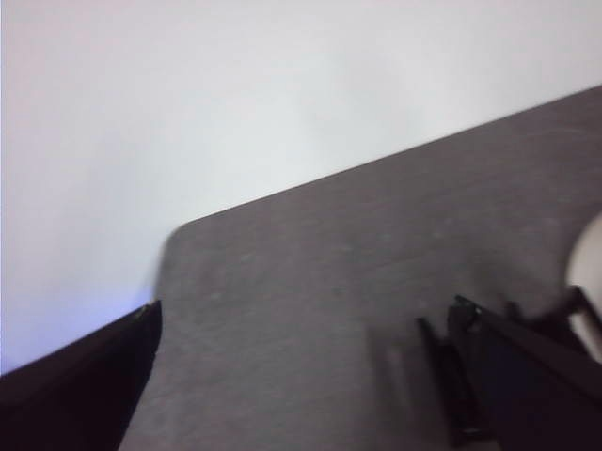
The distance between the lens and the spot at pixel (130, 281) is 99.2 centimeters.
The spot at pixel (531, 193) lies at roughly 66.7 centimeters from the camera.
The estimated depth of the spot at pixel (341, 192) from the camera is 82.0 centimeters.
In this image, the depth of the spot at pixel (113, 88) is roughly 71.9 centimeters.
